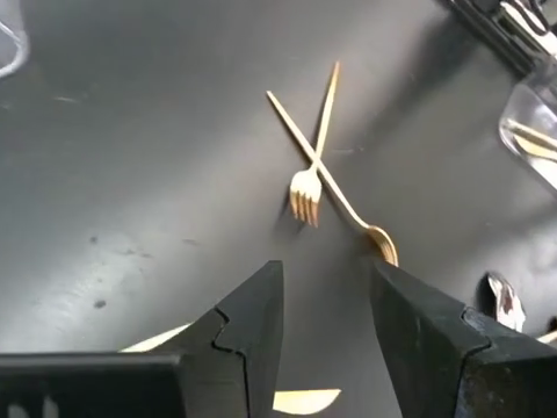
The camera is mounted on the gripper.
Query: How far is the surface at (178, 283) from where the picture was taken? Reply in plain English.
Result: It's roughly 26.5 cm from the lens.
Query: How far is the surface at (125, 393) from where the picture was taken? Reply in plain English.
Result: It's roughly 3.6 cm from the lens.
Query: How far is the surface at (247, 48) from where the picture was taken? Reply in plain English.
Result: It's roughly 37.6 cm from the lens.
Query: How far is the surface at (426, 302) from where the picture was taken? Reply in plain English.
Result: It's roughly 7.6 cm from the lens.
